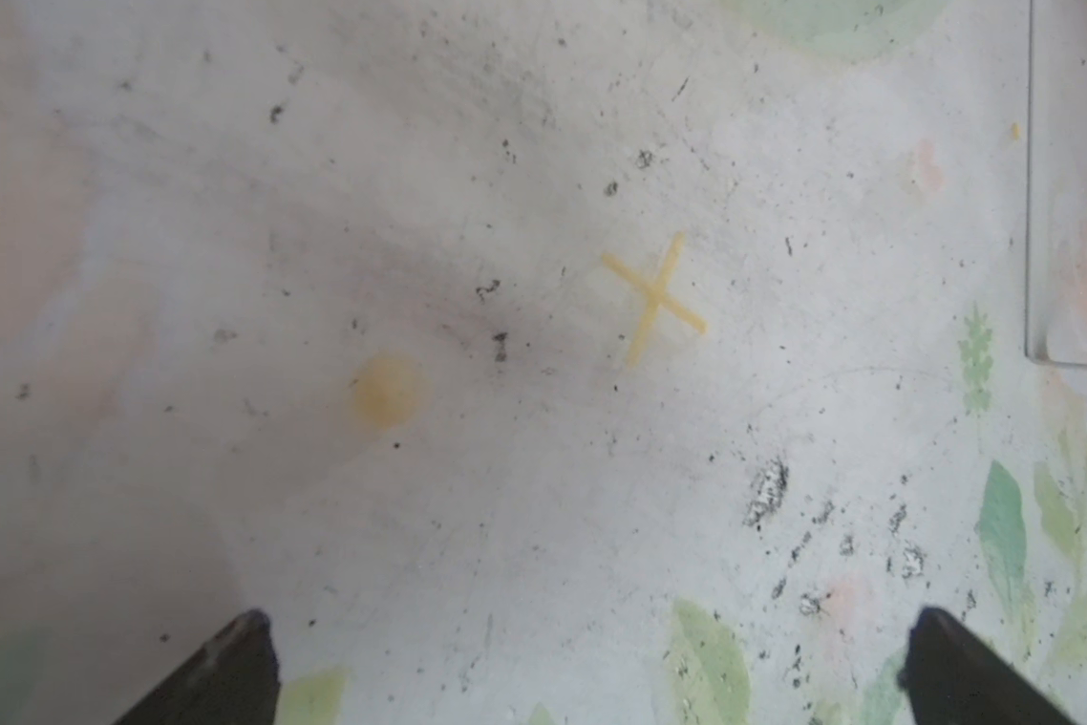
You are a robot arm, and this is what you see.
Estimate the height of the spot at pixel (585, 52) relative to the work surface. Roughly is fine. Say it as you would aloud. Zero inches.
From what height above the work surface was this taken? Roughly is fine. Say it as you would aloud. Five inches.
